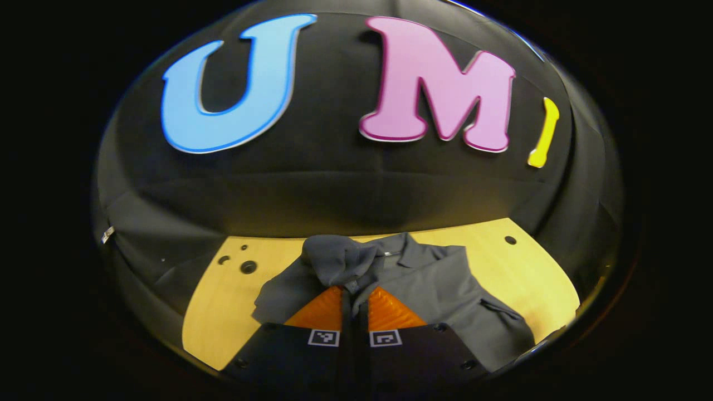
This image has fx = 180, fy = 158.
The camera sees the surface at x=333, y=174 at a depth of 12.8 inches.
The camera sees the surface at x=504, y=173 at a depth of 13.9 inches.
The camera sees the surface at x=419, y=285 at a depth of 12.9 inches.
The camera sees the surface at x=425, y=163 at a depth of 12.7 inches.
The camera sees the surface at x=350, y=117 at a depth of 10.0 inches.
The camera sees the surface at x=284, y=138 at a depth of 10.4 inches.
